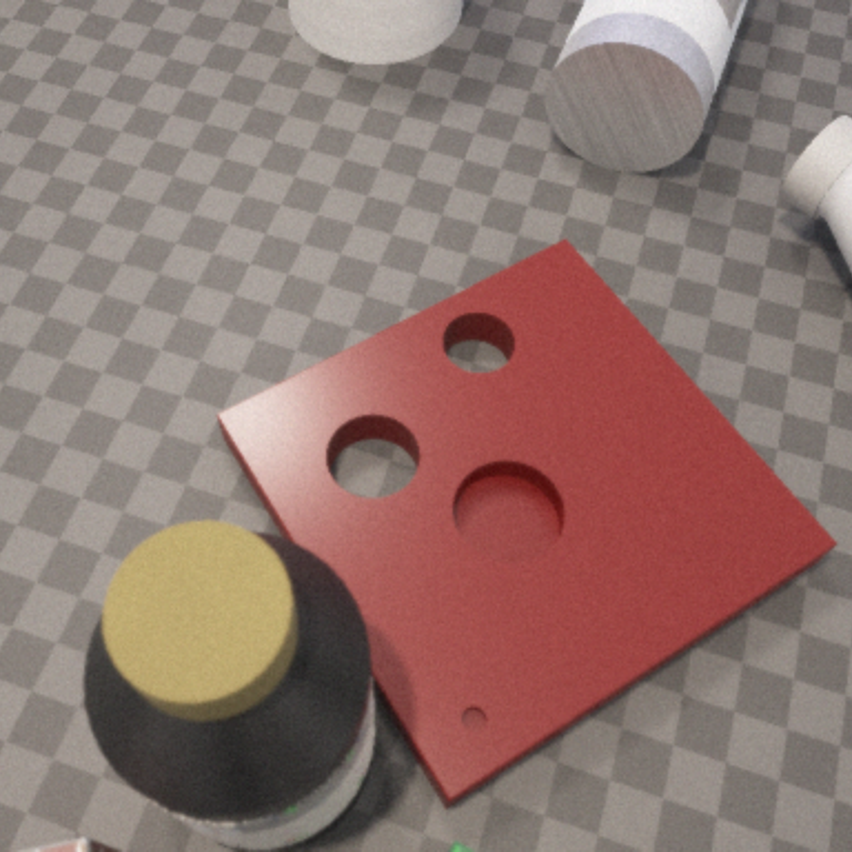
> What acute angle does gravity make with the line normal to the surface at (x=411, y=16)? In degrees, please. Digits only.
90
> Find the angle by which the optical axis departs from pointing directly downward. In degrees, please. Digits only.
29
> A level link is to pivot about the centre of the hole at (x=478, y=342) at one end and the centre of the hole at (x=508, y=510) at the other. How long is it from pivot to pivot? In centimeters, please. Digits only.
5.6
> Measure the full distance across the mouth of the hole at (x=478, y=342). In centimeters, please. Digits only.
2.2
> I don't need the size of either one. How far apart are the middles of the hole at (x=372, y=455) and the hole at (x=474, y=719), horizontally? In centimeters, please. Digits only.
7.7
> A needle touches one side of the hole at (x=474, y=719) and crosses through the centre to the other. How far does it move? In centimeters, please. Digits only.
0.6
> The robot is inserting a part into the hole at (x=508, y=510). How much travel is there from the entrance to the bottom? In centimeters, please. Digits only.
1.0
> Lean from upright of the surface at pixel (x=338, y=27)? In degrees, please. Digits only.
1
